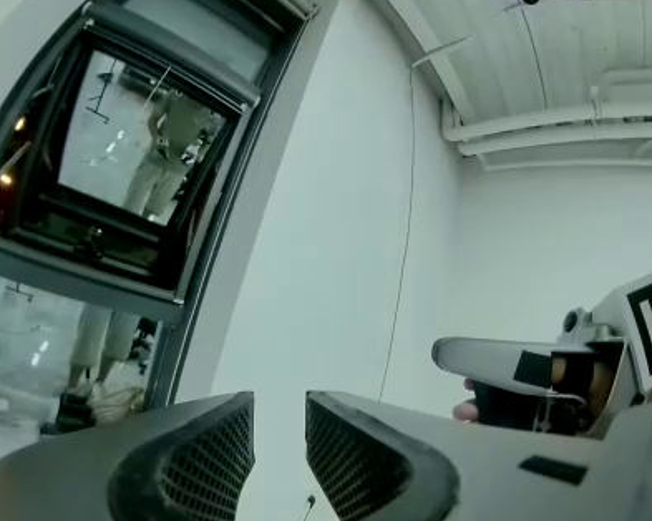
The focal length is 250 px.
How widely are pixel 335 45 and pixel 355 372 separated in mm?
1279

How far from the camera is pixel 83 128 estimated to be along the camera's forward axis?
0.75 m

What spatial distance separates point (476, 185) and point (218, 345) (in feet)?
6.87

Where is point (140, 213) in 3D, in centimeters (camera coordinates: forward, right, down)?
(107.3, -94.6, -25.7)

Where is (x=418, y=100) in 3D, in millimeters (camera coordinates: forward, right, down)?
(1355, 575, -939)

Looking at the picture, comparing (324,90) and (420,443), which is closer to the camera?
(420,443)

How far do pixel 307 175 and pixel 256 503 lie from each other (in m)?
1.10

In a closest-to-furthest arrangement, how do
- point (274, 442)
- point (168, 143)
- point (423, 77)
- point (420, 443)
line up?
1. point (420, 443)
2. point (274, 442)
3. point (168, 143)
4. point (423, 77)

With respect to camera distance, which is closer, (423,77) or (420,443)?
(420,443)

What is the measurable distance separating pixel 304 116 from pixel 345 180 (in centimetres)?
25.1

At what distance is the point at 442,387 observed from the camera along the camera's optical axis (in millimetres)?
1517

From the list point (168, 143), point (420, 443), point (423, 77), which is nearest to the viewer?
point (420, 443)

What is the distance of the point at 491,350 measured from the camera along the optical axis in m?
0.15

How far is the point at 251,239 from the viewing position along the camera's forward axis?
0.63 meters

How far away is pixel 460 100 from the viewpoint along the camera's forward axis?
4.888ft

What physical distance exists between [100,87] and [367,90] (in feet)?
3.89

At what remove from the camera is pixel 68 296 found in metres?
0.48

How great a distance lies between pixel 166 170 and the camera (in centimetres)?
108.8

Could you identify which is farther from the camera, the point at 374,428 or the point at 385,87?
the point at 385,87

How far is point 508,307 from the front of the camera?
1.48 metres

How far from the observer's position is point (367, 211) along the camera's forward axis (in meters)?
0.95

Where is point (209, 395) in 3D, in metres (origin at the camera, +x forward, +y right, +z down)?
(0.535, -0.280, 0.341)

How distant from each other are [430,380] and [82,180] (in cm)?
233.8
